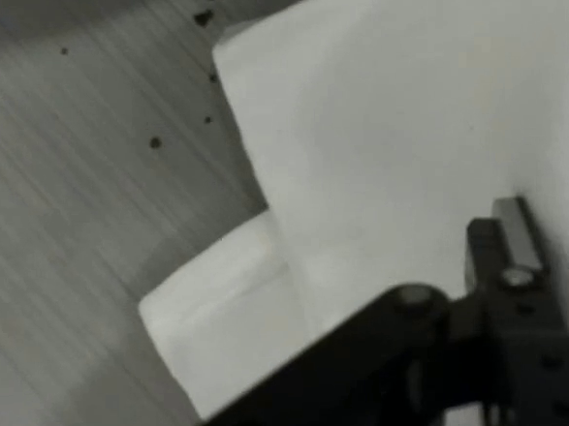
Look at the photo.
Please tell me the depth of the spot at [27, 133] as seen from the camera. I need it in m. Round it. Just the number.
0.24
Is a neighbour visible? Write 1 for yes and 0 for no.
0
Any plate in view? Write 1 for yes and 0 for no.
0
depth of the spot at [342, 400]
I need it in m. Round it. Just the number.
0.10
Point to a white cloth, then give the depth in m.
[423, 111], 0.18m
